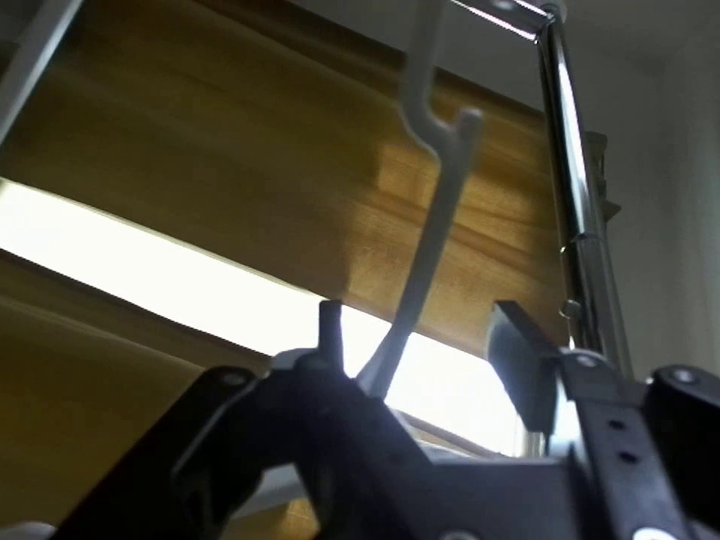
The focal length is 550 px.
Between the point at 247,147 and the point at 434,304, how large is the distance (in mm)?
599

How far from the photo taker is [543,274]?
59.27 inches

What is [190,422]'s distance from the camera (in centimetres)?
10.0

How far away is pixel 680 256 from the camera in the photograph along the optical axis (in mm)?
1897

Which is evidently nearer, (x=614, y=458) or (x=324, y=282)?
(x=614, y=458)

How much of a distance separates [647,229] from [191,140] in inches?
61.36

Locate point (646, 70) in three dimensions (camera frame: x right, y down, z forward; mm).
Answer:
(1183, -827, 2389)

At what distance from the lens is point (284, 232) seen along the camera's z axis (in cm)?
129.6

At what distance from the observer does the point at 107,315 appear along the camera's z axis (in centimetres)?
107.3

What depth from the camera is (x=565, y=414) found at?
11.4cm

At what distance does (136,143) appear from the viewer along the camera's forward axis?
4.145 ft

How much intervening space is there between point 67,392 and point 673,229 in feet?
6.419

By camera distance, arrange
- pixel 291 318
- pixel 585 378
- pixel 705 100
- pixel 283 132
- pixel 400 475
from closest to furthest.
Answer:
pixel 400 475
pixel 585 378
pixel 291 318
pixel 283 132
pixel 705 100

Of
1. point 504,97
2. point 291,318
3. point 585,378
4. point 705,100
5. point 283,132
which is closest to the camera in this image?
point 585,378

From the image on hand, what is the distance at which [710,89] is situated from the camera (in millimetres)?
2117

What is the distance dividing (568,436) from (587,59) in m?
2.574

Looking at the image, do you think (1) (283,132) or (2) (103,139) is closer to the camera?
(2) (103,139)

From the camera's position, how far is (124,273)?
1157 mm

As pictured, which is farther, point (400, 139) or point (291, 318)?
point (400, 139)

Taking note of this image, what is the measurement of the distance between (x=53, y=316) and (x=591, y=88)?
2.124 metres

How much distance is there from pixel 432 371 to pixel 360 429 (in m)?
1.241

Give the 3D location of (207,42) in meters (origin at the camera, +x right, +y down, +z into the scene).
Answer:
(-0.413, -0.616, 1.462)

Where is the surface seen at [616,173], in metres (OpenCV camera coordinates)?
(0.927, -0.350, 2.080)
